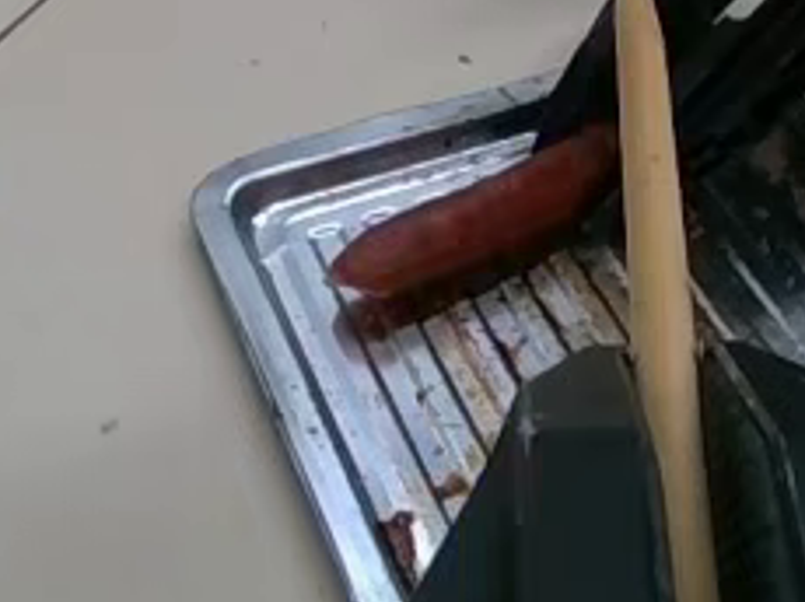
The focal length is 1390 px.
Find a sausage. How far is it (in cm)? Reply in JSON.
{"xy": [512, 215], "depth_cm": 27.6}
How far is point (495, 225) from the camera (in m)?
0.275
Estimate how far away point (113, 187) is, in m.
0.288
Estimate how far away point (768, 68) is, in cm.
28.6
